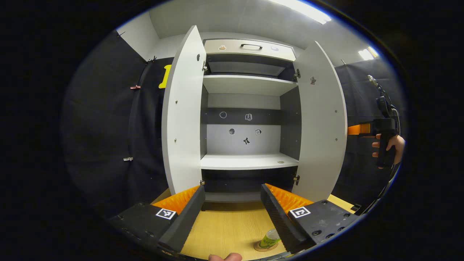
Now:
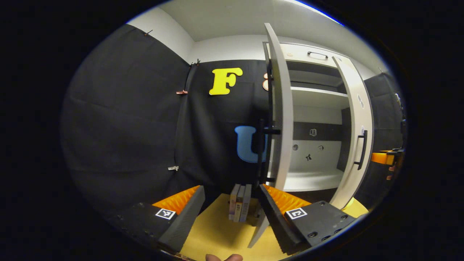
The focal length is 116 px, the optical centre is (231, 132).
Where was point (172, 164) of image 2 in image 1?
[127, 155]
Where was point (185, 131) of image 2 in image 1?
[136, 123]
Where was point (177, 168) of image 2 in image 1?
[131, 159]
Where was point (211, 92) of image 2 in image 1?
[160, 86]
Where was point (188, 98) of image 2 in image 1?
[140, 93]
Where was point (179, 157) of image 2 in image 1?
[132, 148]
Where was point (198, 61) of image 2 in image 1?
[154, 57]
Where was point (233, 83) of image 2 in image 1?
hidden
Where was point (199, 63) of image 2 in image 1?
[155, 60]
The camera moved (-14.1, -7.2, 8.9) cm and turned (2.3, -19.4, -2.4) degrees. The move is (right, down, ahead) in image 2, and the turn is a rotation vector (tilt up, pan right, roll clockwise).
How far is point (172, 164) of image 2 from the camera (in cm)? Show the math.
Same point in image 1: (127, 155)
Lens distortion: too large to triangulate
Depth: about 82.4 cm
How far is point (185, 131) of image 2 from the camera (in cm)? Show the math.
Same point in image 1: (136, 123)
Lens distortion: too large to triangulate
Depth: about 91.6 cm
